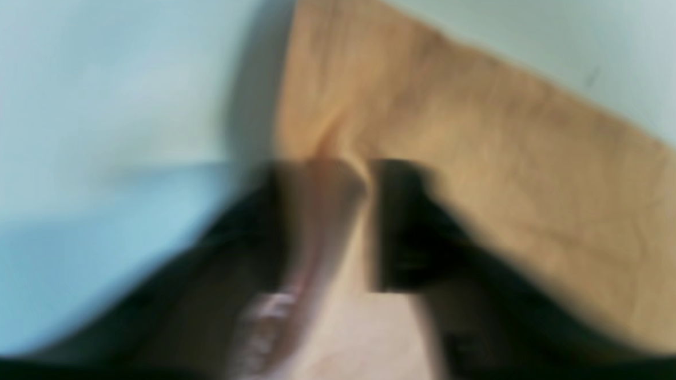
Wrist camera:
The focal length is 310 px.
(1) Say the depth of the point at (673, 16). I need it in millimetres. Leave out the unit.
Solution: 184
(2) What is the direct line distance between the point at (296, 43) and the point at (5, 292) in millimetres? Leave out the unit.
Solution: 126
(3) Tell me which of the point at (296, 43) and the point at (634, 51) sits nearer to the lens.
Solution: point at (296, 43)
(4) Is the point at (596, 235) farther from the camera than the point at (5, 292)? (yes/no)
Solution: Yes
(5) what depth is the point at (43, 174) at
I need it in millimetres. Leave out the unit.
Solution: 99
